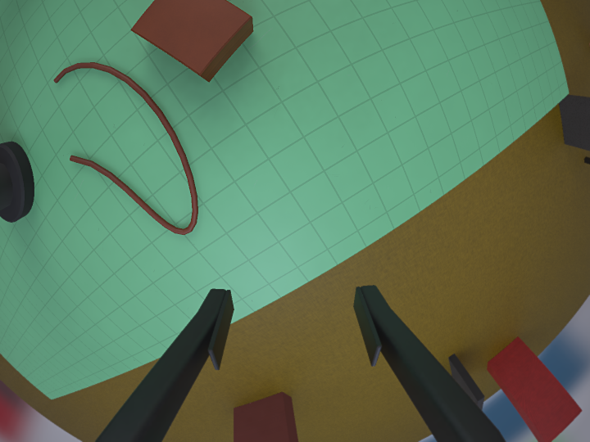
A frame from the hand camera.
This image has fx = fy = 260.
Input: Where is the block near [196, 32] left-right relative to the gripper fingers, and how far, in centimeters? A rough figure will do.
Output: Roughly 6 cm left.
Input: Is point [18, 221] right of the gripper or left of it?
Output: Left, as far as I can tell.
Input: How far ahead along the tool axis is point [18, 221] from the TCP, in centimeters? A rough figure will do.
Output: About 7 cm.
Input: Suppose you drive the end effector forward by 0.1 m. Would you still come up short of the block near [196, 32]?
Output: No
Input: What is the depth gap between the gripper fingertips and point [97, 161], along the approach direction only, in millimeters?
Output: Point [97, 161] is 92 mm ahead.
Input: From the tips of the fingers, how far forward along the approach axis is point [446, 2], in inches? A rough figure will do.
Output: 5 in.
